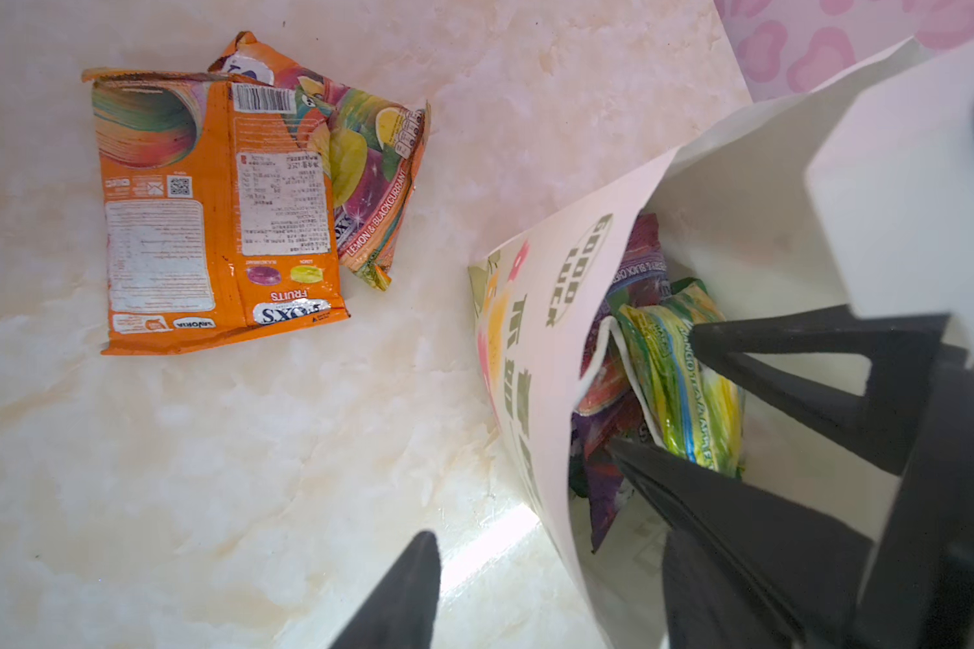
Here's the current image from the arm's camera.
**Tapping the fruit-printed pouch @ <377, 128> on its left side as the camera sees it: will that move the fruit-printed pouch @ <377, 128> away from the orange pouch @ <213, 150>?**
Yes

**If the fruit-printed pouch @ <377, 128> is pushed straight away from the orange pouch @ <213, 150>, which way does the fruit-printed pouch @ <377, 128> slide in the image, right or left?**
Right

